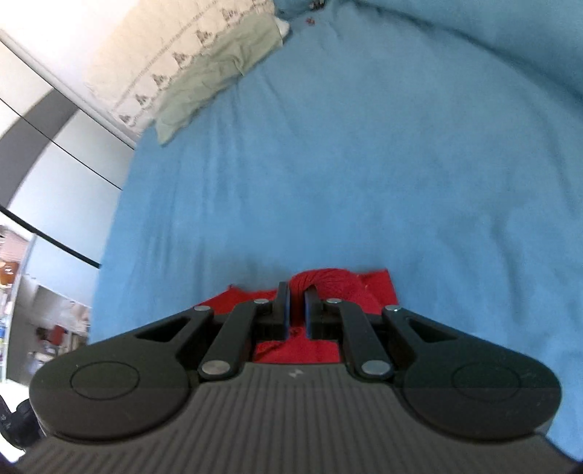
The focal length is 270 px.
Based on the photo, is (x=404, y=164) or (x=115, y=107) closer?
(x=404, y=164)

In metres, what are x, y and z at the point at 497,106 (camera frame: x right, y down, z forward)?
(0.246, -0.161, 0.240)

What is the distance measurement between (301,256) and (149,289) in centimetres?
34.0

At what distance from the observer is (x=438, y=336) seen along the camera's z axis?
73 millimetres

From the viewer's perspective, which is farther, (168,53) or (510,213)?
(168,53)

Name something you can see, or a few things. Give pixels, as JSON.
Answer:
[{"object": "garment", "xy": [328, 281]}]

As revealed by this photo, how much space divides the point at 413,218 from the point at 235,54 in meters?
0.810

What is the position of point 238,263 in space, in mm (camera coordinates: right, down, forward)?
(-82, 35, 368)

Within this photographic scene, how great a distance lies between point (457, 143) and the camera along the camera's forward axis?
262mm

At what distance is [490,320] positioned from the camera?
0.613ft

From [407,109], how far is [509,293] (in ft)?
0.852

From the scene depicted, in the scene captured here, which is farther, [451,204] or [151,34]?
[151,34]

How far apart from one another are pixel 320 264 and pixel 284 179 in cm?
14.5

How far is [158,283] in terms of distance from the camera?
1.508ft

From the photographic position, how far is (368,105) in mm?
357

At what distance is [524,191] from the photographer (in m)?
0.202

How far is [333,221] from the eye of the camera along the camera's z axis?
31.2 cm

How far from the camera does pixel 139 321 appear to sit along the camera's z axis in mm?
449
